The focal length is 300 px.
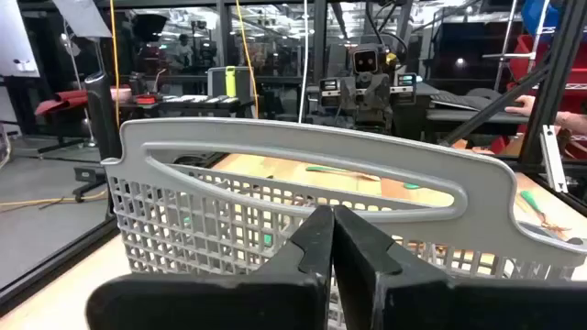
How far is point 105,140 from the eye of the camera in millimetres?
2048

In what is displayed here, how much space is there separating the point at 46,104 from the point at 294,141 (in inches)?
115.24

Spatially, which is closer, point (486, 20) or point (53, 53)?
point (486, 20)

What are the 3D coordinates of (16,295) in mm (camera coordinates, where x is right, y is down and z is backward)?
(-300, 137, -316)

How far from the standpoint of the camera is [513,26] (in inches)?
100.48

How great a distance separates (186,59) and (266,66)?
992 mm

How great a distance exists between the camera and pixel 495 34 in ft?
8.96

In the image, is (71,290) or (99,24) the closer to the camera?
(71,290)

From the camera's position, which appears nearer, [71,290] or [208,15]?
[71,290]

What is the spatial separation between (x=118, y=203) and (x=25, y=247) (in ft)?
7.69

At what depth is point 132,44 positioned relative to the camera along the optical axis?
11.829 ft

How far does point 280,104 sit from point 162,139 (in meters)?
3.44

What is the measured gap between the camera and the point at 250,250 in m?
0.22

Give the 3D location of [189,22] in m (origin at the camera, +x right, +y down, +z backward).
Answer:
(-1.276, -1.746, -3.523)

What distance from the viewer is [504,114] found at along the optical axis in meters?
1.07

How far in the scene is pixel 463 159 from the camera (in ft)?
0.49

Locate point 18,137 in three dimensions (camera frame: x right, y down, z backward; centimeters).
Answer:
(-357.1, -40.3, -378.0)

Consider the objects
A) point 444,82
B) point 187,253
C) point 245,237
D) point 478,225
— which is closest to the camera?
point 478,225

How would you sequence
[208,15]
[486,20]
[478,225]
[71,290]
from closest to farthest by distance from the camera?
[478,225], [71,290], [486,20], [208,15]

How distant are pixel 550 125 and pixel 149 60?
4.01 metres

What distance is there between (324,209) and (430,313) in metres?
0.06

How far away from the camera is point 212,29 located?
11.588 ft

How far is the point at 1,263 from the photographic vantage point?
5.737ft
